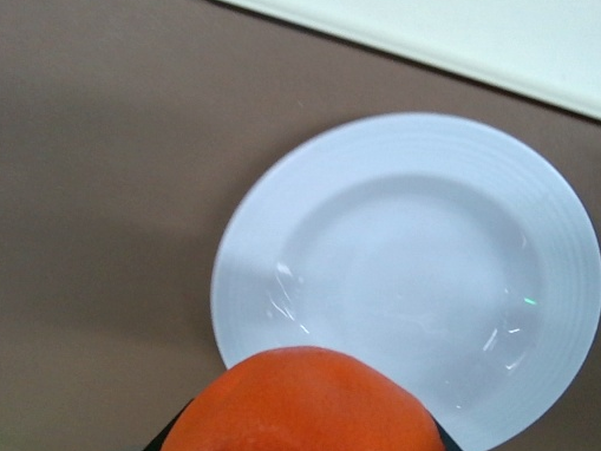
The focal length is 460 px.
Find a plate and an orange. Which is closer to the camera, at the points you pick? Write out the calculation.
Plate: at (413, 243), depth ≈ 27.1 cm
Orange: at (301, 445), depth ≈ 10.3 cm
Depths: 10.3 < 27.1
Closer: orange
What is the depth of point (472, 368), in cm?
29.1
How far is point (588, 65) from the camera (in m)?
0.24
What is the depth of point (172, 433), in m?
0.12
